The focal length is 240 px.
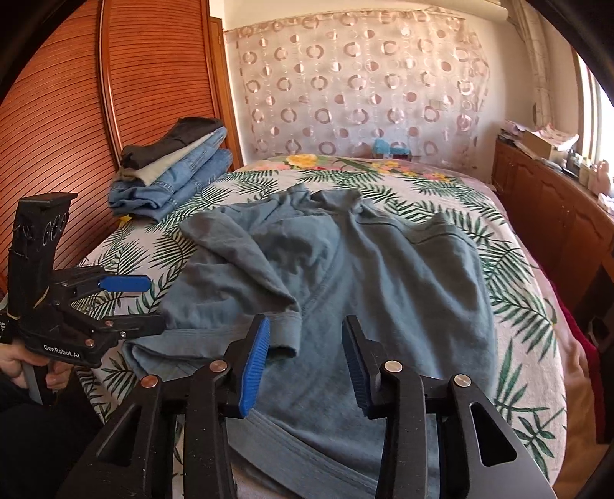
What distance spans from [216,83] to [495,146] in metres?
2.072

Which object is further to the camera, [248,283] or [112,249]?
[112,249]

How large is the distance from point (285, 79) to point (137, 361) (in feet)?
7.262

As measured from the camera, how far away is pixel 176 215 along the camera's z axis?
14.20 inches

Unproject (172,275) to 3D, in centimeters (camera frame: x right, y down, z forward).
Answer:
(-14.1, 1.2, 23.0)

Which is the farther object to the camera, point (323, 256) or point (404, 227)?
point (404, 227)

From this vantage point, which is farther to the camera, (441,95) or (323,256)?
(441,95)

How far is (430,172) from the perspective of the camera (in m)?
1.115

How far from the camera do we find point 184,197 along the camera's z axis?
39.4 cm

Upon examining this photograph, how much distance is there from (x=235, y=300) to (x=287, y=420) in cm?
9.3

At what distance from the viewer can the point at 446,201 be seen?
305mm

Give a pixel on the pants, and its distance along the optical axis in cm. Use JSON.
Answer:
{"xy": [184, 171], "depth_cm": 38.5}

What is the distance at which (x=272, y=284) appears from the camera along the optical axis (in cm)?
17.3

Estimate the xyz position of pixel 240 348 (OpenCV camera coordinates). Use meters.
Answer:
(-0.025, 0.032, 0.087)

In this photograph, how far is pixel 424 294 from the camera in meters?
0.165

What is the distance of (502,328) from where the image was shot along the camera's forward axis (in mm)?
139

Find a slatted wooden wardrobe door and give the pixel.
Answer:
(77, 115)

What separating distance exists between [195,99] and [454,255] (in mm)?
1313

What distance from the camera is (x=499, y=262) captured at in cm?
19.3
